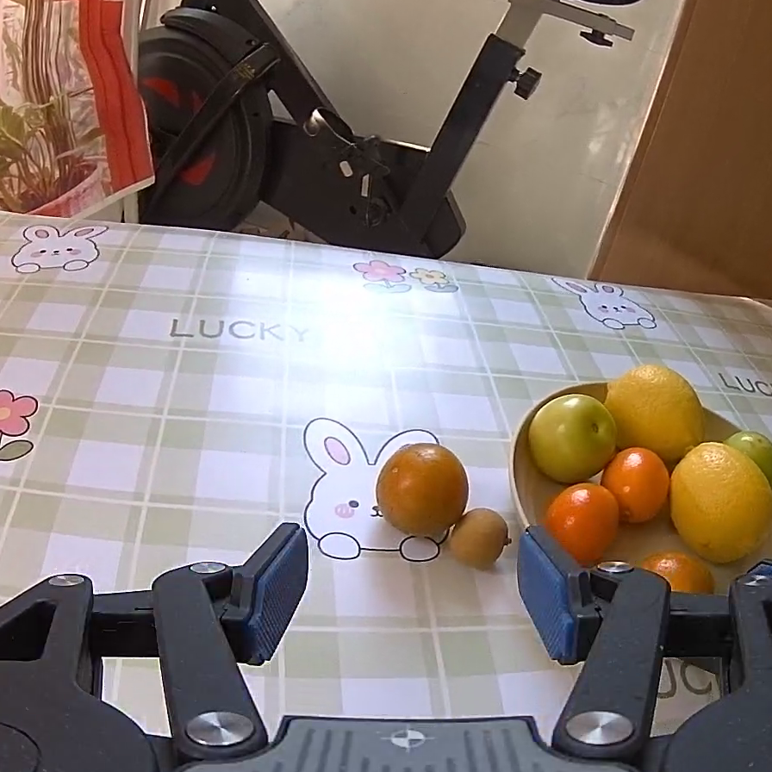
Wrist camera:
Q1. Teleop here, how wide is the small brown fruit seen at (424, 487) so I can set the jaws?
A1. 4.1 cm.

Q2. How far from the camera would you say the exercise bike is?
A2. 104.1 cm.

Q3. For my depth test, please say which of the green fruit seen at (755, 444) and the small brown fruit seen at (424, 487) is the farther object.
A3. The green fruit.

